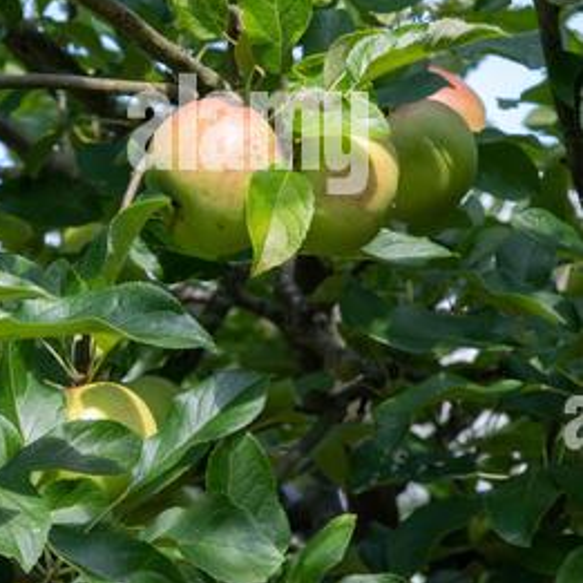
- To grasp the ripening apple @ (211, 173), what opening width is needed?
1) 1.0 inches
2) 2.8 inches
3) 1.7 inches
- 2
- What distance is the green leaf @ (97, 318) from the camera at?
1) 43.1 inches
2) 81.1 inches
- 1
